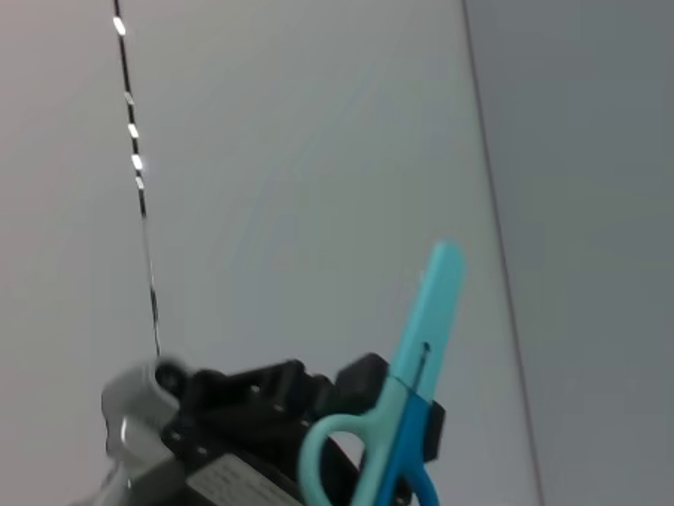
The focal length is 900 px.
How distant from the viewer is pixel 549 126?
0.814 m

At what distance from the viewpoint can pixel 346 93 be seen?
90.8 centimetres

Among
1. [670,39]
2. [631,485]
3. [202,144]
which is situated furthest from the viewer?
[202,144]

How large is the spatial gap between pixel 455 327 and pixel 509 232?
0.111m

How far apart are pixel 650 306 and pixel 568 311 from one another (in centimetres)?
11.4

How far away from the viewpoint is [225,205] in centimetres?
86.6

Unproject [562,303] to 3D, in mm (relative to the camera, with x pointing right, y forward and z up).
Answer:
(209, 825, -47)

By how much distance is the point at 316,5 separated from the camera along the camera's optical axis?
0.910m

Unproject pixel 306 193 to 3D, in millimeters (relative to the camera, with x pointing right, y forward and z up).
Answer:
(-30, 886, 59)

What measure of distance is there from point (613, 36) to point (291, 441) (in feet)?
1.674

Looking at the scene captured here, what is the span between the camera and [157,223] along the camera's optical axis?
0.847 m

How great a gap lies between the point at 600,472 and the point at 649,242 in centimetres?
22.4

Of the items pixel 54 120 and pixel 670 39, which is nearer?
pixel 670 39

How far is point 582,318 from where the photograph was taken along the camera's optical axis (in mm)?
797

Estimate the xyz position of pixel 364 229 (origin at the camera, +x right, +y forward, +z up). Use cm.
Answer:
(2.7, 89.5, 2.4)

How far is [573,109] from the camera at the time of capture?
0.779 meters

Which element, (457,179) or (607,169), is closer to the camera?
(607,169)

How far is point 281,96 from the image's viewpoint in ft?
2.924

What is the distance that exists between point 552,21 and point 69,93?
0.440 metres

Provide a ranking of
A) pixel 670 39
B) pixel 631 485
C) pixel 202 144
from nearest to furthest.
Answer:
pixel 670 39, pixel 631 485, pixel 202 144

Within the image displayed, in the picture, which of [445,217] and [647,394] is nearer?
[647,394]

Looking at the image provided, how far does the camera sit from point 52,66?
0.840 metres

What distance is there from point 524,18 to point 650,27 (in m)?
0.180
